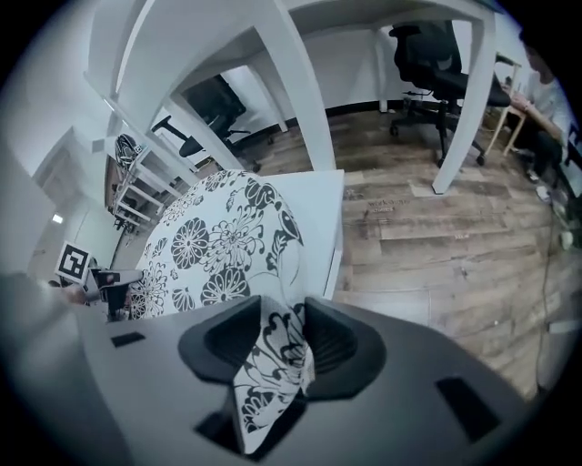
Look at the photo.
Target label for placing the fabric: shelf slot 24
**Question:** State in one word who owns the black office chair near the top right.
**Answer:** Unknown

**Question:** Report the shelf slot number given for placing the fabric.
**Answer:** The fabric should go in shelf slot 24.

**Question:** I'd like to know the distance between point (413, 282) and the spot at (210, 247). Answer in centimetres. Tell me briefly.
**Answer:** About 62.6cm apart.

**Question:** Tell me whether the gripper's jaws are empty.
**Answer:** No, the jaws are holding a piece of fabric.

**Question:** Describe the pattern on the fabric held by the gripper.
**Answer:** It has a black floral pattern on a white background.

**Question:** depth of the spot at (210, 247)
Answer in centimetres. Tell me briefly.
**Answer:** Around 15.8cm.

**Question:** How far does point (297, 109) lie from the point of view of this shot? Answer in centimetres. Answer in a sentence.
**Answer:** It's about 11.0cm away.

